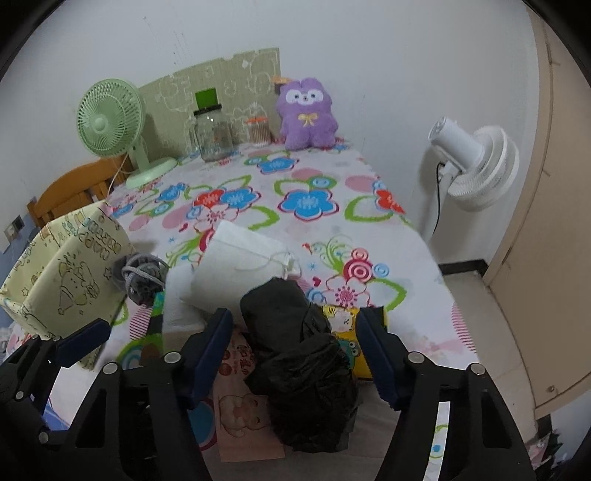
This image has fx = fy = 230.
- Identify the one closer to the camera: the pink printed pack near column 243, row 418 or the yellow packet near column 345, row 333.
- The pink printed pack
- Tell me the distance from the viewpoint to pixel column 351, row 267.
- 20.9 centimetres
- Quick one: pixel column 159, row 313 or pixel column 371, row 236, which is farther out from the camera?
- Pixel column 371, row 236
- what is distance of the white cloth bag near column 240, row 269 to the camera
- 16.2 centimetres
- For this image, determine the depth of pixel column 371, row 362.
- 8.6 centimetres
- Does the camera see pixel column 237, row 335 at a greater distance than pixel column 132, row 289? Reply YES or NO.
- NO
